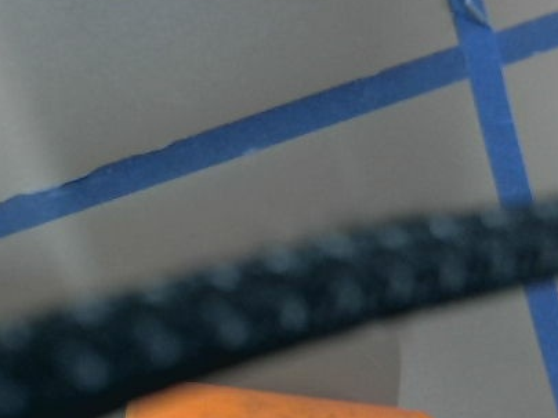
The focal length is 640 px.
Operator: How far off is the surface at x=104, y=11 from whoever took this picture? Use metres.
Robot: 0.175
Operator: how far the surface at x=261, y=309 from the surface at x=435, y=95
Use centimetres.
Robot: 8.0
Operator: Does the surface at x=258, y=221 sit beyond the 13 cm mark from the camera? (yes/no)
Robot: Yes
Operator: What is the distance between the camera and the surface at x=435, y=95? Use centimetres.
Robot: 19.2
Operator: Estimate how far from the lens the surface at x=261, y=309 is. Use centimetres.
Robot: 18.8
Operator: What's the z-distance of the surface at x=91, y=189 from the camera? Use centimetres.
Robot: 17.7
